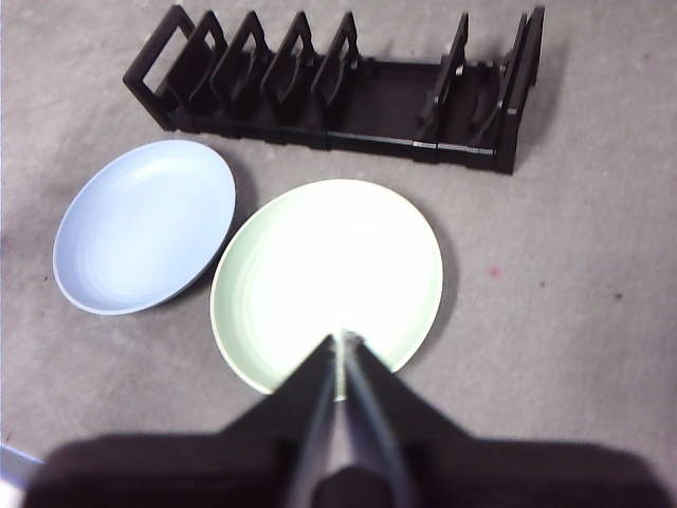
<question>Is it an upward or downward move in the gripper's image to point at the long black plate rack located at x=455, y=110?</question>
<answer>up</answer>
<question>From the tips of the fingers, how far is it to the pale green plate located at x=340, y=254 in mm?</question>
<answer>300 mm</answer>
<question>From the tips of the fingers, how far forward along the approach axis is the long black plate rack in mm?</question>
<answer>364 mm</answer>
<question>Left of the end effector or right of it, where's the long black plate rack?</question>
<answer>right</answer>
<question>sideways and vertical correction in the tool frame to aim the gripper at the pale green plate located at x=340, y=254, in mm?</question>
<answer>left by 6 mm, down by 86 mm</answer>
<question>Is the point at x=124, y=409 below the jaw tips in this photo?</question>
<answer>yes</answer>
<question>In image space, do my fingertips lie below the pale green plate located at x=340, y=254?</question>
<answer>yes</answer>
